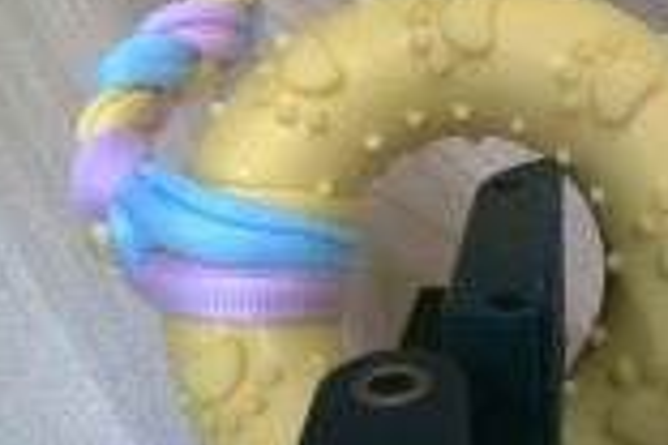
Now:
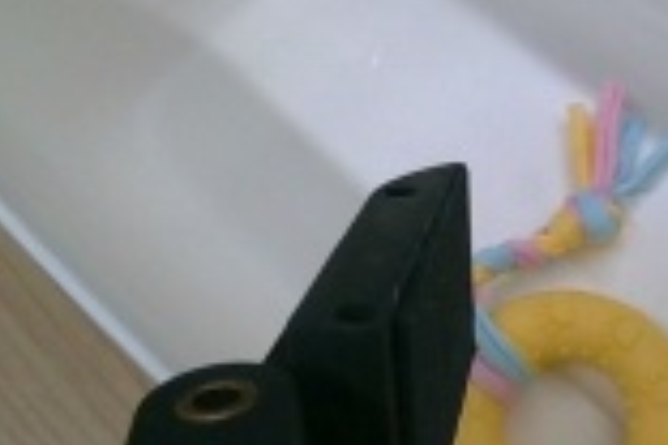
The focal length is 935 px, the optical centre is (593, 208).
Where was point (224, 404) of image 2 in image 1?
on the gripper
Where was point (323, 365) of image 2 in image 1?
on the gripper
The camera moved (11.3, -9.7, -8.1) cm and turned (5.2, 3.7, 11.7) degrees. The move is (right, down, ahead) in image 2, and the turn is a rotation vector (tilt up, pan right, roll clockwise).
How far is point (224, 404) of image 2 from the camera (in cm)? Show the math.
Match in image 1: it moves with the camera, so can't triangulate
Estimated depth: about 7.0 cm
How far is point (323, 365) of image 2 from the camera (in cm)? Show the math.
Match in image 1: it moves with the camera, so can't triangulate
Estimated depth: about 7.3 cm
